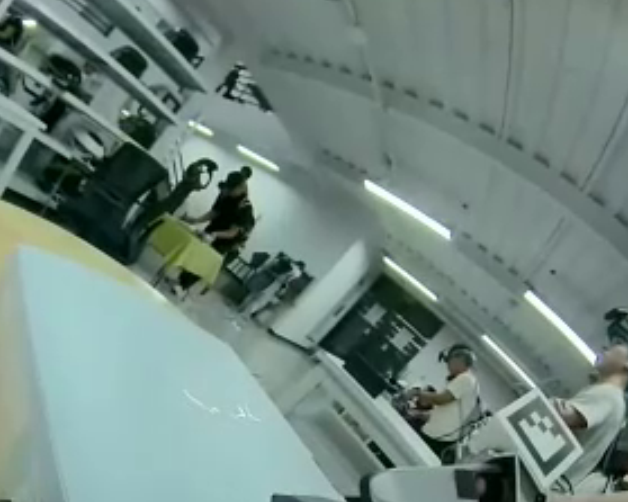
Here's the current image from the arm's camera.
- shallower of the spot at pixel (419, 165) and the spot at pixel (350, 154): The spot at pixel (419, 165)
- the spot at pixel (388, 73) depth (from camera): 3.27 meters
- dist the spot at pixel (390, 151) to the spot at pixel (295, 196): 1.97 meters
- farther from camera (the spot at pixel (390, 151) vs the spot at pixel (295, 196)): The spot at pixel (295, 196)
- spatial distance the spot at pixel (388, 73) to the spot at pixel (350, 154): 1.88 meters
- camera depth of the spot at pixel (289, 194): 6.01 meters
